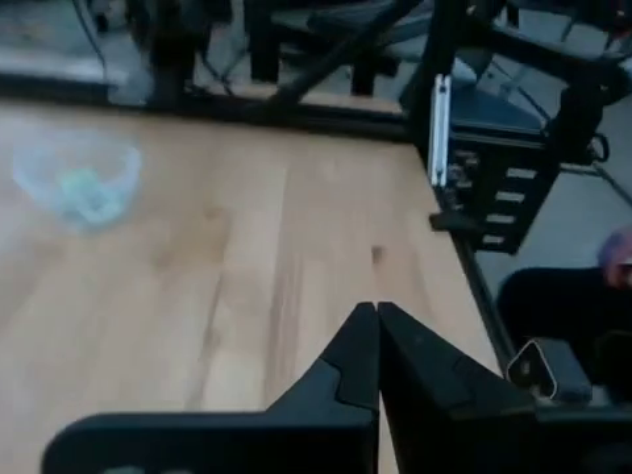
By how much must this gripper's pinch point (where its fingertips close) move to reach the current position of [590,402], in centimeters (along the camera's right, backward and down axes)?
(16.2, -15.5, 8.6)

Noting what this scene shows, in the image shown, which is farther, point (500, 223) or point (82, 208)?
point (500, 223)

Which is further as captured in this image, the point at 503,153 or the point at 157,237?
the point at 503,153

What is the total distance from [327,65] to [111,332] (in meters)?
0.439

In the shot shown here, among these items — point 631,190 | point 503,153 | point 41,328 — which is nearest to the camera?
point 41,328

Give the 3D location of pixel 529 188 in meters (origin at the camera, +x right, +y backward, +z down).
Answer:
(0.344, -0.670, -0.077)

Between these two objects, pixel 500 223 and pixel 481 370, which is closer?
pixel 481 370

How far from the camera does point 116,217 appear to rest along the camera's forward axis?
421mm

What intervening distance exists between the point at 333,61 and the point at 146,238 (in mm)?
351

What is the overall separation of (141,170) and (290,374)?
1.021 ft

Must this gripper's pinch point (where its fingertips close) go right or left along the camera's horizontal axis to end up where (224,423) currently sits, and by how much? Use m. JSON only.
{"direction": "left", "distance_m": 0.022}

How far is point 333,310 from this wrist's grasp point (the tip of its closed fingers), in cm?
25.5

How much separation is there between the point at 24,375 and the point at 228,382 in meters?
0.132

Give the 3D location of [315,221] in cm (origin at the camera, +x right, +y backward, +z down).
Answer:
(0.0, -45.5, -1.6)

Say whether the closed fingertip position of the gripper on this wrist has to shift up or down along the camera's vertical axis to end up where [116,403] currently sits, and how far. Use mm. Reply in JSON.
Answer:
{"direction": "down", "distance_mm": 87}

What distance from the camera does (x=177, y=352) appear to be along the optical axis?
311 mm

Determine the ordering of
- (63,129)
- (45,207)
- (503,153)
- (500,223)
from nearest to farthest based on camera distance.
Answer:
(45,207) < (63,129) < (503,153) < (500,223)

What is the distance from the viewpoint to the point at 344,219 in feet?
1.528

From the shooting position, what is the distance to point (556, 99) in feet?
2.193

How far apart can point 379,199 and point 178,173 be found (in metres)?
0.236

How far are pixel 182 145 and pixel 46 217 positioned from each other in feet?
0.621

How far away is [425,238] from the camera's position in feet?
1.492

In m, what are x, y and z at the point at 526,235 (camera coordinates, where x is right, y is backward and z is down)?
(0.361, -0.716, -0.003)

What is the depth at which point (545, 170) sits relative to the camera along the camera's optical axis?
65.4 centimetres

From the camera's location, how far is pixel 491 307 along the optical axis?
0.383 metres

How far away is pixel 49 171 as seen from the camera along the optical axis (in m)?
0.400

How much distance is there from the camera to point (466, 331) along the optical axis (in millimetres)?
358
